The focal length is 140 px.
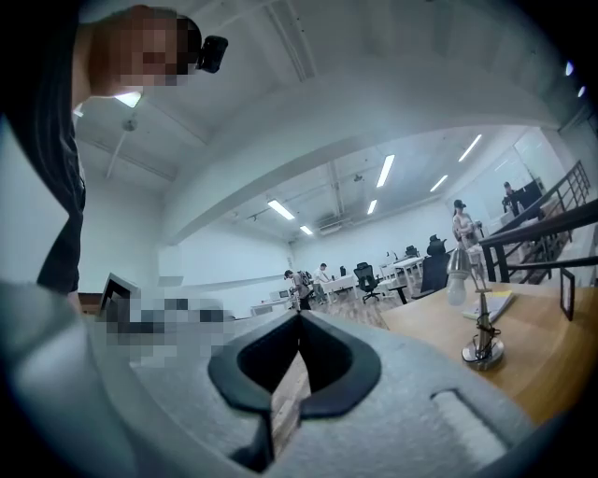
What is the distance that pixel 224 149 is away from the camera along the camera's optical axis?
1.365 metres

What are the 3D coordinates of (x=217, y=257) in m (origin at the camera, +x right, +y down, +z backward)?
(-1.716, 0.375, -2.662)

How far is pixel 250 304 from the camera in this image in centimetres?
306.2

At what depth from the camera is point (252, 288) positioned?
3.290 meters

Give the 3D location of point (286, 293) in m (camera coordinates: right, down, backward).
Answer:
(-0.335, 1.305, -3.240)

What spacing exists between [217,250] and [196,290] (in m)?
0.933

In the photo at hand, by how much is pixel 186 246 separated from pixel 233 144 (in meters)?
1.893

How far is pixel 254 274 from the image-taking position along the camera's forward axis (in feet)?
11.495

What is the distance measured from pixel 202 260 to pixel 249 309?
1.542 meters

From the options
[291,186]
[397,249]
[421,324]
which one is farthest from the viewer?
[397,249]

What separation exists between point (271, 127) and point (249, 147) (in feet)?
1.012

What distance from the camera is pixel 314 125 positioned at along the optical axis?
3.439 ft

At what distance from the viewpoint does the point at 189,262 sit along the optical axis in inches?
81.22

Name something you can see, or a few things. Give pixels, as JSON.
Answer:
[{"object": "lamp", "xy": [481, 322]}]

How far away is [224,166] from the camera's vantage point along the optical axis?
132.3 centimetres

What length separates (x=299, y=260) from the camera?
5367 millimetres

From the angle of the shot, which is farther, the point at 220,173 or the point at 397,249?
the point at 397,249

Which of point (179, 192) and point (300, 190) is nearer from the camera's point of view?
point (179, 192)
